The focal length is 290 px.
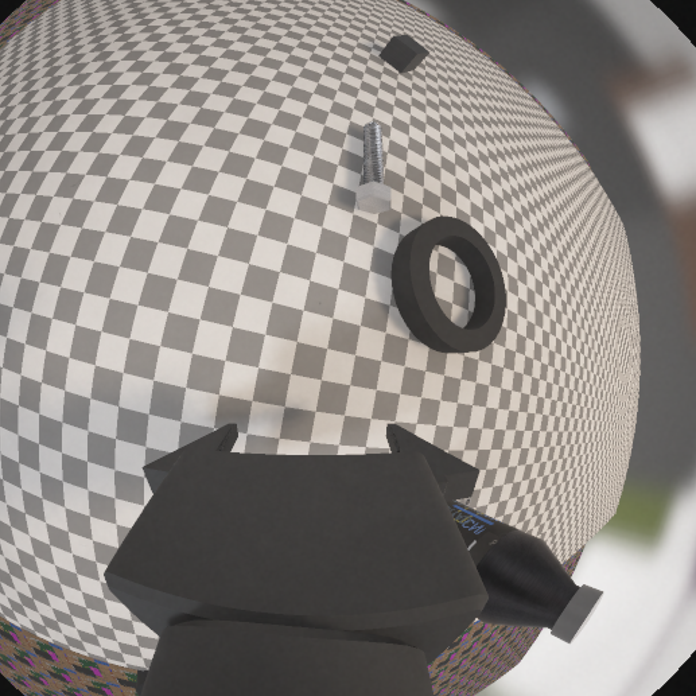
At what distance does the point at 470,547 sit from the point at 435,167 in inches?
12.22

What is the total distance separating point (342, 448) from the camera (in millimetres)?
188

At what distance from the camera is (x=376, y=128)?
19.2cm

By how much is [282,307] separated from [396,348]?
3.39 inches

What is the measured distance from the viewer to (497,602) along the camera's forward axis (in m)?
0.09

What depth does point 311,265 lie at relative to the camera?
0.607 feet

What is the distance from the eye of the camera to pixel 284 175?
0.18 m

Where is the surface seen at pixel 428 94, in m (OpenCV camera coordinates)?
(0.104, -0.314, 0.256)

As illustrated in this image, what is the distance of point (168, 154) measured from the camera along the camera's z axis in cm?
14.4

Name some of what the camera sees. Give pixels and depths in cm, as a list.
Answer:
- bottle (523, 578): 9.0 cm
- bolt (373, 171): 18.9 cm
- cube (403, 53): 21.4 cm

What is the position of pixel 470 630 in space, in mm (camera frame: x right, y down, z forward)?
(1045, 2330, 1438)

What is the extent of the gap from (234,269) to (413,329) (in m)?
0.13

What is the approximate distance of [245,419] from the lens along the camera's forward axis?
0.16 m

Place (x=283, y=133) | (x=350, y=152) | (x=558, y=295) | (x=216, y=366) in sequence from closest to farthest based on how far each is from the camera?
(x=216, y=366)
(x=283, y=133)
(x=350, y=152)
(x=558, y=295)

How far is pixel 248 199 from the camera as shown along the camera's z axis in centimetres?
16.8

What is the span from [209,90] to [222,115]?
0.04 m

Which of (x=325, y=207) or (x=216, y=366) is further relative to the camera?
(x=325, y=207)

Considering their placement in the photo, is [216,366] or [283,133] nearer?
[216,366]
